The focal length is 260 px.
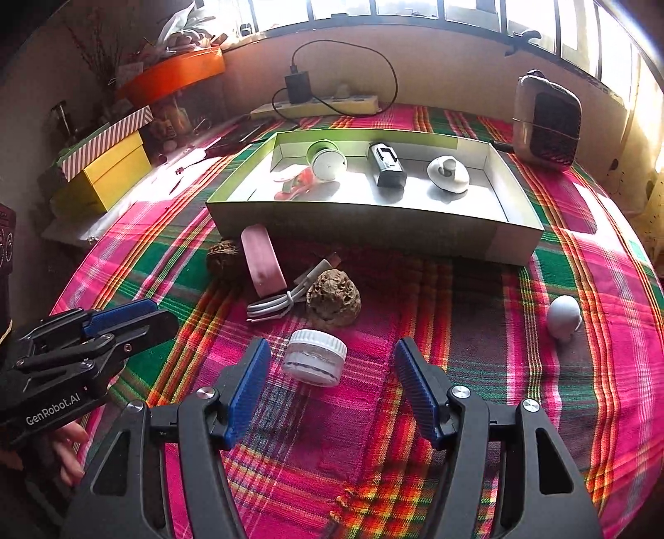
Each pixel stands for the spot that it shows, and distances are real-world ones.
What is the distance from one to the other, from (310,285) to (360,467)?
3.94 inches

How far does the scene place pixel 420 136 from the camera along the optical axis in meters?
0.23

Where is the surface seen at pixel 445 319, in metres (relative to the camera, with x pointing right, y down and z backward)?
(0.065, 0.023, -0.132)

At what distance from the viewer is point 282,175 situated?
202 mm

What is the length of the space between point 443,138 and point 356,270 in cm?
18.3

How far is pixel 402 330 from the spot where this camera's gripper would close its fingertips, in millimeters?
39

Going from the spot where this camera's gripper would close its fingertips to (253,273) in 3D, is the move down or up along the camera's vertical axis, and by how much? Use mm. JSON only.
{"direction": "up", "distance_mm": 39}

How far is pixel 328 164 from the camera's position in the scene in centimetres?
21.7

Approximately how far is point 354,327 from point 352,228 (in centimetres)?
6.3

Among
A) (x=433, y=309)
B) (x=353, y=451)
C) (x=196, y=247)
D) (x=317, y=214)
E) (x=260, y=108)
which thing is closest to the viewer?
(x=353, y=451)

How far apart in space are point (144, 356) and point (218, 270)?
0.08m

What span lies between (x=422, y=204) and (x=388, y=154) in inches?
2.58

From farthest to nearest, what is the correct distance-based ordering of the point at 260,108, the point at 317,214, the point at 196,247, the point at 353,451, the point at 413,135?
the point at 260,108 > the point at 413,135 > the point at 196,247 > the point at 317,214 > the point at 353,451

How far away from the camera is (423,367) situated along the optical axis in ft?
0.28

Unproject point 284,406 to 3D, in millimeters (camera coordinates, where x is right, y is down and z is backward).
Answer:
(-22, 63, -112)

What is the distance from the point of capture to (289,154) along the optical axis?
0.28 m

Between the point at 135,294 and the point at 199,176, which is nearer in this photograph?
the point at 135,294

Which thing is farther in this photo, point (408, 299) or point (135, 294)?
point (135, 294)

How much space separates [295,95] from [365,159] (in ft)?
0.98

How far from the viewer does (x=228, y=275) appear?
0.16m

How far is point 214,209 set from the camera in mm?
174

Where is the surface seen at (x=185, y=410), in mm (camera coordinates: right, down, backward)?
(-44, 41, -62)

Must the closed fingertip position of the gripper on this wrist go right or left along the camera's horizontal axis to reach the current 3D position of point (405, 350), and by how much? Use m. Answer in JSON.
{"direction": "right", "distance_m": 0.030}

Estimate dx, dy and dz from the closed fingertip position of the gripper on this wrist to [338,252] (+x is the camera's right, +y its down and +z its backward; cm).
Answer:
(0.4, -5.4, -4.3)

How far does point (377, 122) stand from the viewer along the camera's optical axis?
34.5 cm

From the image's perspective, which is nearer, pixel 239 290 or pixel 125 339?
pixel 125 339

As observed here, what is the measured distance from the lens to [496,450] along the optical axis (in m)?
0.08
